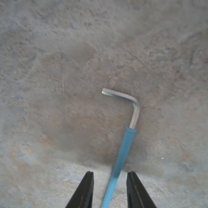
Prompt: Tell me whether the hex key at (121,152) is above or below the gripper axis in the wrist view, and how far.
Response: up 1.7 cm

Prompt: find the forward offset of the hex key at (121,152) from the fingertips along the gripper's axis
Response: 0.5 cm

